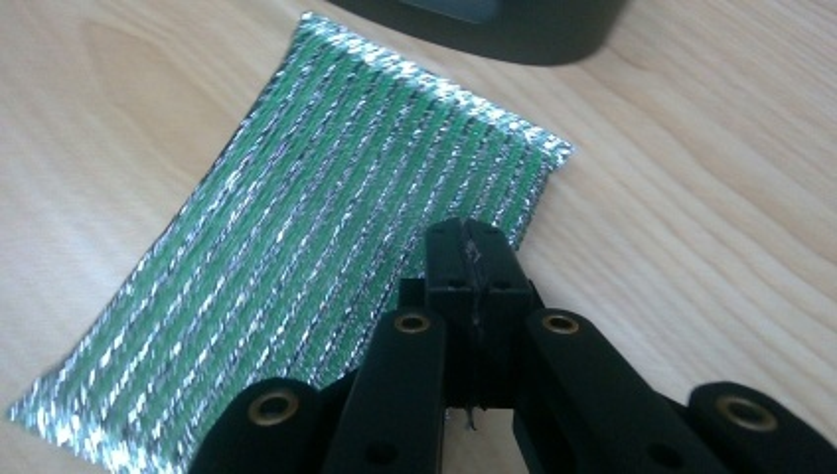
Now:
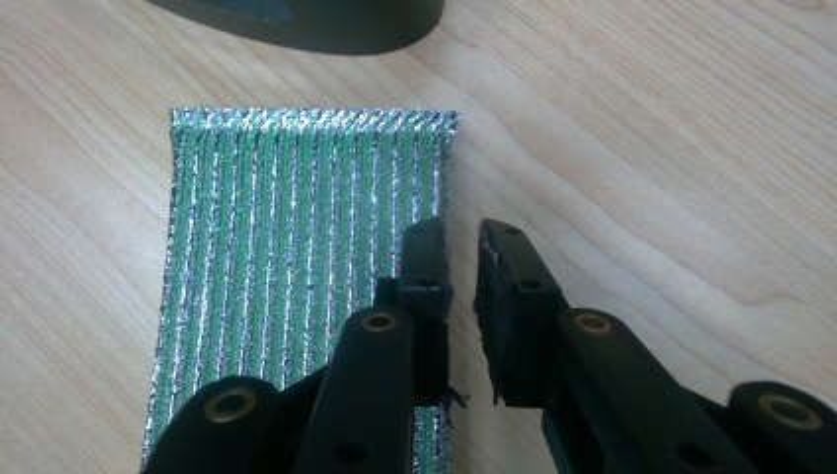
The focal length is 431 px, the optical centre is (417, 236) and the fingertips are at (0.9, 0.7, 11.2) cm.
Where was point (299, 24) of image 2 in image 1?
[496, 26]
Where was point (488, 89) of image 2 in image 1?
[661, 108]
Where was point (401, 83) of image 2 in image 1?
[578, 96]
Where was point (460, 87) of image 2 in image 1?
[634, 104]
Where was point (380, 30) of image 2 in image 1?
[566, 41]
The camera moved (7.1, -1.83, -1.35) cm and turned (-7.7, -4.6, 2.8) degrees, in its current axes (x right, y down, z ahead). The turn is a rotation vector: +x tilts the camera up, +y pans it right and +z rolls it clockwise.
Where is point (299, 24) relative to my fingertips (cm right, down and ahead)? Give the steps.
In image 1: (496, 26)
Lens distortion: small
Corrected for the turn = (496, 26) rotated by (7.7, 4.6, -2.8) degrees = (527, -61)
Parallax in x = 527 - 299 = 228 px
Pixels from centre = 527 - 417 = 110 px
Depth = (focal length · move right - pixels from centre · move ahead) / parallax = (431 · 7.1 - 110 · (-1.35)) / 228 = (3060.1 - (-148.5)) / 228 = 3208.6 / 228 = 14.1 cm
Right of the camera = (x - centre x) · depth / focal length = (299 - 417) · 14.1 / 431 = -3.9 cm
Down from the camera = (y - centre y) · depth / focal length = (24 - 236) · 14.1 / 431 = -6.9 cm
Offset = (right, down, depth) - fingertips = (-3.9, -6.9, 14.1) - (0.9, 0.7, 11.2) = (-4.8, -7.6, 2.9) cm
Would closing now pinch that exact spot? no
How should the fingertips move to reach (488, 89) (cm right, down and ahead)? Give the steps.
In image 1: (661, 108)
Lens distortion: small
Corrected for the turn = (661, 108) rotated by (7.7, 4.6, -2.8) degrees = (715, 19)
Parallax in x = 715 - 488 = 227 px
Pixels from centre = 715 - 417 = 298 px
Depth = (focal length · move right - pixels from centre · move ahead) / parallax = (431 · 7.1 - 298 · (-1.35)) / 227 = (3060.1 - (-402.3)) / 227 = 3462.4 / 227 = 15.3 cm
Right of the camera = (x - centre x) · depth / focal length = (488 - 417) · 15.3 / 431 = 2.5 cm
Down from the camera = (y - centre y) · depth / focal length = (89 - 236) · 15.3 / 431 = -5.2 cm
Offset = (right, down, depth) - fingertips = (2.5, -5.2, 15.3) - (0.9, 0.7, 11.2) = (1.6, -5.9, 4.1) cm
Would closing now pinch that exact spot? no
